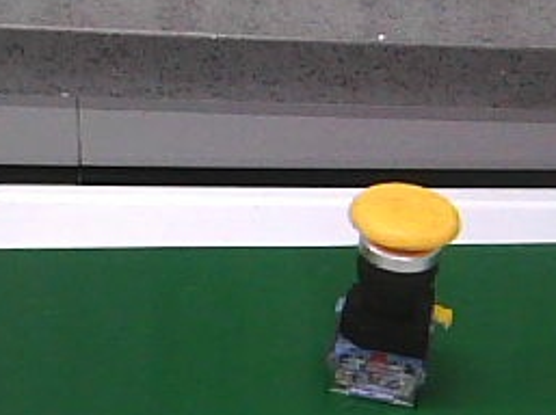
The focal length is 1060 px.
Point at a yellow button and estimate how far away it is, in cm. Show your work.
Position in the image: (403, 217)
Endpoints: (350, 207), (459, 229)
Apparent size = √((459 − 350)² + (229 − 207)²) = 111 px
Actual size ≈ 3.8 cm
Depth = focal length × actual size ÷ apparent size = 1060 × 3.8 ÷ 111 = 36.3 cm
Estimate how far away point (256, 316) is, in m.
0.428
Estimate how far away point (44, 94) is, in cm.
59.1
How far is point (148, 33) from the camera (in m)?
0.576
